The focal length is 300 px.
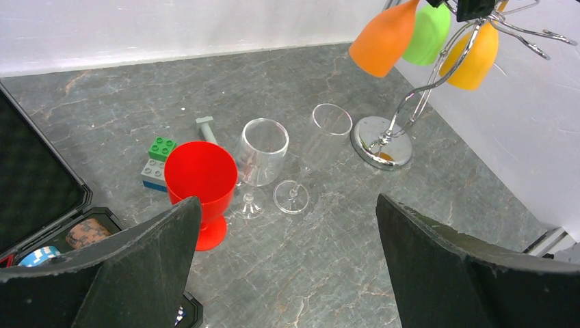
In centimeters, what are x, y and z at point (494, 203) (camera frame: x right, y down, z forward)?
(45.5, 8.9, 66.6)

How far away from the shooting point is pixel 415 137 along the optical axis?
28.60 inches

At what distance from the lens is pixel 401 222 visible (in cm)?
11.5

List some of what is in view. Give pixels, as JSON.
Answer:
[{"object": "red glass", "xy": [200, 174]}]

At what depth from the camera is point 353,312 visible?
45.0 cm

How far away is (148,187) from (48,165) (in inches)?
5.36

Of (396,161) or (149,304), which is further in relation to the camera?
(396,161)

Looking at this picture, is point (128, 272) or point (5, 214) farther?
point (5, 214)

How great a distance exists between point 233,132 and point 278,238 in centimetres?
23.2

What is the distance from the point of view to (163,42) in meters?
0.65

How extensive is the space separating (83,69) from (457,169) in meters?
0.84

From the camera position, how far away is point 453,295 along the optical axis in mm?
79

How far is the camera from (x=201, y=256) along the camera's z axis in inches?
17.34

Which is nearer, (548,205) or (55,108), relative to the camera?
(55,108)

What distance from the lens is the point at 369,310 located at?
1.504 feet

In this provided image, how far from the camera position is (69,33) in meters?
0.55

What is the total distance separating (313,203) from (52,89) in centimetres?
52.5

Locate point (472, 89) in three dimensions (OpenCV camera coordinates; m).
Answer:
(0.340, -0.146, 0.562)
